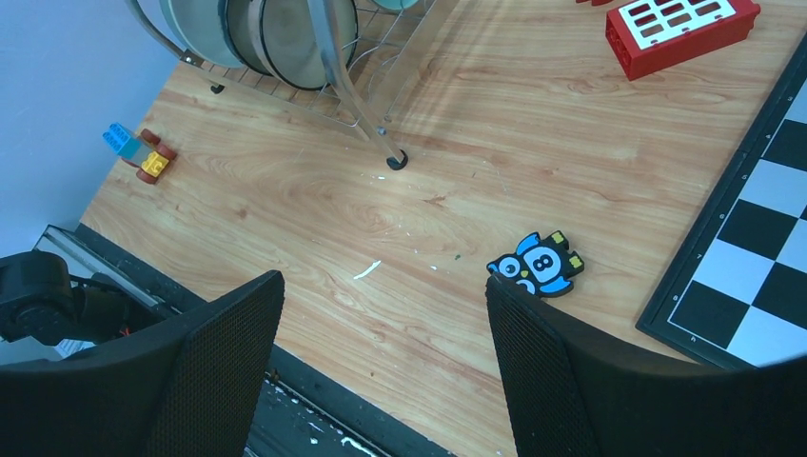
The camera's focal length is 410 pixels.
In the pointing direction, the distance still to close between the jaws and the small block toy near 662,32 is 10.9 in.
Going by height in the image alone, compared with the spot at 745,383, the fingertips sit higher.
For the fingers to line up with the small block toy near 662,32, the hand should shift 9.3 in right.
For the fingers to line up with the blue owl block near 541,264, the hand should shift 4.8 in right.
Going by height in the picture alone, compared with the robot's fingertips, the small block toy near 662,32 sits higher.
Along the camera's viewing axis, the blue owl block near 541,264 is 13.3 in out.
